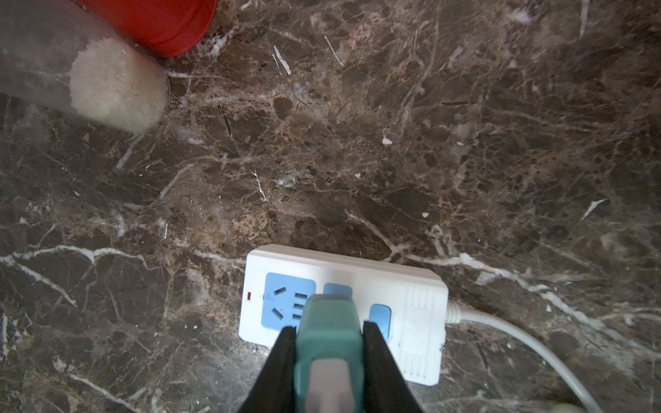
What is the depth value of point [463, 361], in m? About 0.159 meters.
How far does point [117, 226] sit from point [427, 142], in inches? About 10.8 inches.
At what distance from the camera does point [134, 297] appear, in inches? About 8.1 inches.
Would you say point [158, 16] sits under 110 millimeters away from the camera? No.
